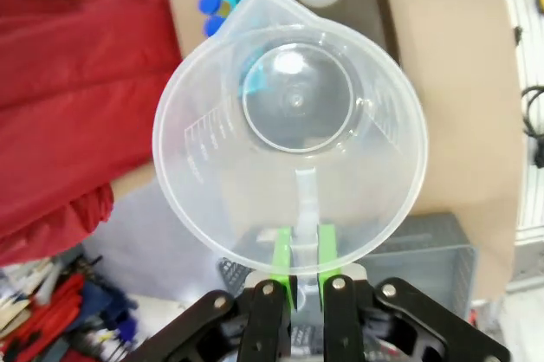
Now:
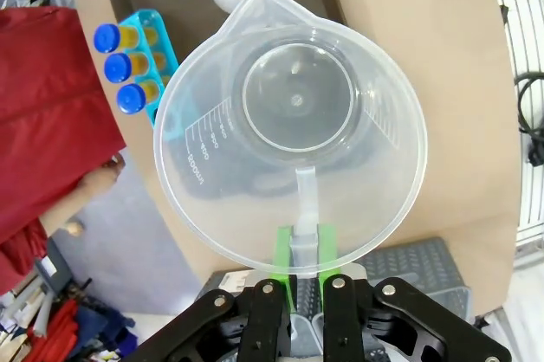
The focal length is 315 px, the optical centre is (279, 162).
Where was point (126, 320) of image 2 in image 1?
[129, 303]
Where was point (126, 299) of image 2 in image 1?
[133, 280]
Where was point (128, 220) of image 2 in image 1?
[150, 201]
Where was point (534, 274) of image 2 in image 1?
[534, 296]
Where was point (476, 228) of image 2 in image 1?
[483, 208]
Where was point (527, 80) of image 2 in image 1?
[536, 92]
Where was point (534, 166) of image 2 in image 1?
[538, 168]
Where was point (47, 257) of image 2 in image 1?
hidden
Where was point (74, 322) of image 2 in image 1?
[79, 296]
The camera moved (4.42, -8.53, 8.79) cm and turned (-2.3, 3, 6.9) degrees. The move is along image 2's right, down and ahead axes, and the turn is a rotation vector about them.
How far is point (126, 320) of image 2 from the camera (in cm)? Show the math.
Match in image 1: (129, 303)
Lens distortion: too large to triangulate
Estimated depth: about 239.9 cm
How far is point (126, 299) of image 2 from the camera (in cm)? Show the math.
Match in image 1: (133, 280)
Lens distortion: too large to triangulate
Estimated depth: about 227.5 cm
